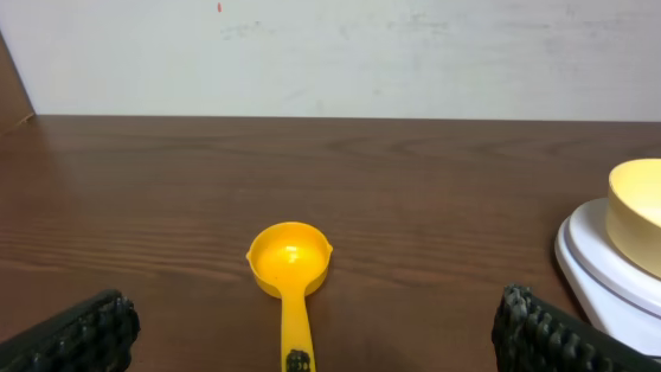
From the viewpoint of this photo, the point at x=64, y=110 is sixty-three centimetres away.
Along the camera's viewing axis, the point at x=475, y=346 is twenty-seven centimetres out.
The point at x=621, y=111 appears at a camera distance of fifty-nine centimetres.
Seen from the camera, the point at x=461, y=77 lies at a depth of fifty-seven centimetres.
